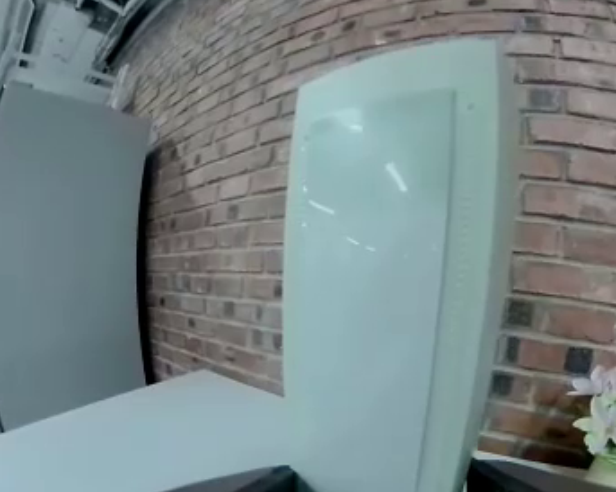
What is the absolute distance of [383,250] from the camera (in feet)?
0.197

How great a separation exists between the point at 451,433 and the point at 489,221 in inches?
1.92

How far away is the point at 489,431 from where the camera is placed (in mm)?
296

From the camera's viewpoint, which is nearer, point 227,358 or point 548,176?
point 548,176

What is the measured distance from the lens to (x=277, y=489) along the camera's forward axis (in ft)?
0.207

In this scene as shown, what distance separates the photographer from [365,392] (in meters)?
0.058

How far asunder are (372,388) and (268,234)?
1.908 ft

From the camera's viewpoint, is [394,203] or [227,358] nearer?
[394,203]

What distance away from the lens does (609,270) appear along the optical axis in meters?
0.238

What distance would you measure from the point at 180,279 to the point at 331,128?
34.37 inches

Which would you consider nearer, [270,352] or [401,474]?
[401,474]

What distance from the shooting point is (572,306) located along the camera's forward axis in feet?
0.864

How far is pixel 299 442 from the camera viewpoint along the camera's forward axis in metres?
0.070

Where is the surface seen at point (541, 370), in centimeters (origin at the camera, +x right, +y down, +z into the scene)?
(33.9, 16.7, 27.0)

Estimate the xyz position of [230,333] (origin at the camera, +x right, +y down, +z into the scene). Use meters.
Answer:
(-0.203, 0.210, 0.681)

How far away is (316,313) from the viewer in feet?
0.225

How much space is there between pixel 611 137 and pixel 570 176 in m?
0.104

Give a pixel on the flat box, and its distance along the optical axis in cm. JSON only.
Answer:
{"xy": [394, 288], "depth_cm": 5.7}
